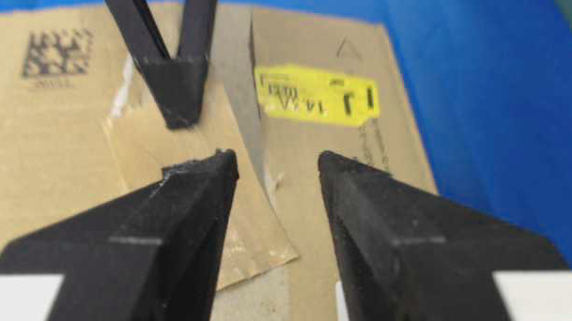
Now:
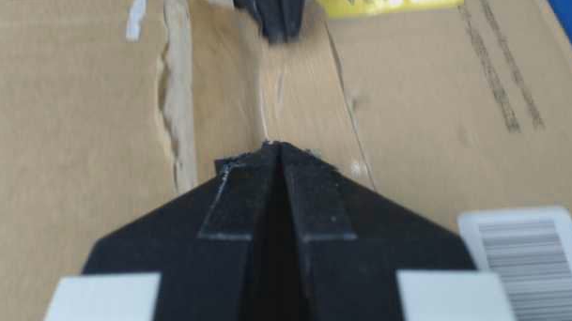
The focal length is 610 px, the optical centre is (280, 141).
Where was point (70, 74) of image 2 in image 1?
[65, 146]
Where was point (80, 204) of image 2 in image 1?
hidden
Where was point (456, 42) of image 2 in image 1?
[354, 151]
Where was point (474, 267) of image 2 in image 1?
on the gripper
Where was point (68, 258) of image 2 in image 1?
hidden
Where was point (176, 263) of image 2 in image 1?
on the gripper
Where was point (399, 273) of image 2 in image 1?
on the gripper
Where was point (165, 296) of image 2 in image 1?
on the gripper
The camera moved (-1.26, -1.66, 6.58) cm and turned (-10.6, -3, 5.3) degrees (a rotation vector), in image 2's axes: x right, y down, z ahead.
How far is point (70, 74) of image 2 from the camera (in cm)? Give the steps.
Same point in image 1: (65, 146)
Lens distortion: small
With the camera's turn undone = (65, 146) rotated by (10.6, 3, -5.3) degrees = (94, 52)
Disparity in x = 94 - 70 = 24 px
Pixels from centre = 94 - 280 = -186 px
Depth = (focal length · move right - pixels from centre · move ahead) / disparity = (610 · (-1.26) - (-186) · 6.58) / 24 = (-768.6 - (-1223.88)) / 24 = 455.28 / 24 = 19.0 cm
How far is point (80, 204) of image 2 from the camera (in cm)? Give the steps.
Same point in image 1: hidden, so can't triangulate
Depth ≈ 16.7 cm
